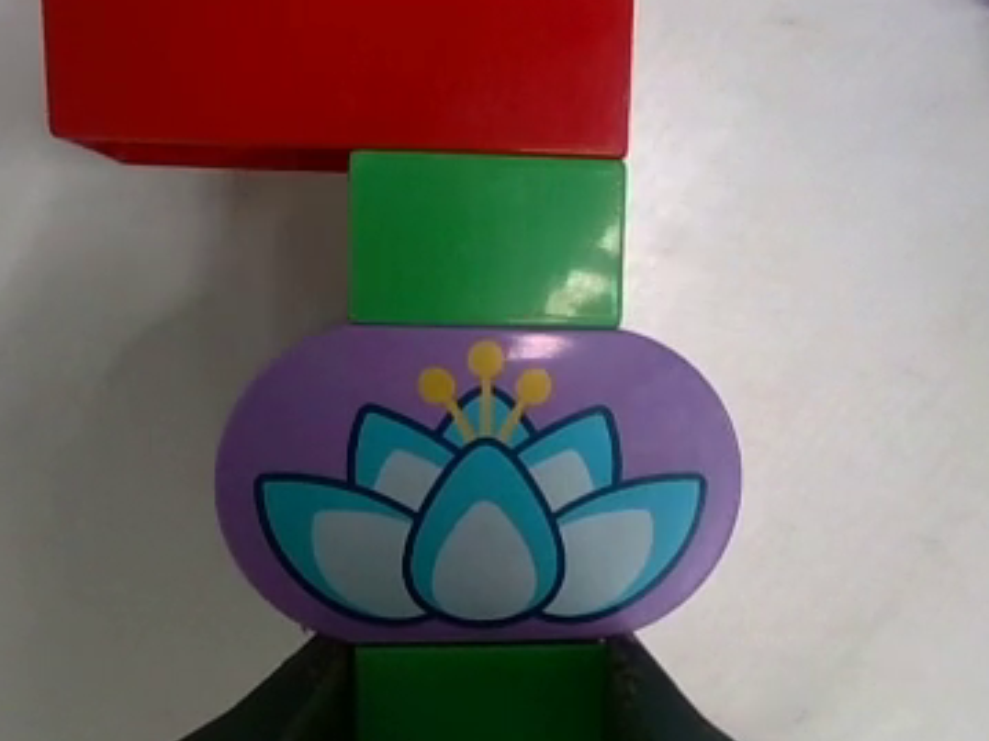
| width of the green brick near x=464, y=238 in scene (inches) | 0.7 |
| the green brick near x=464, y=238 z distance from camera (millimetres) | 123 |
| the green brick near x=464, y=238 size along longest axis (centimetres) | 3.1 |
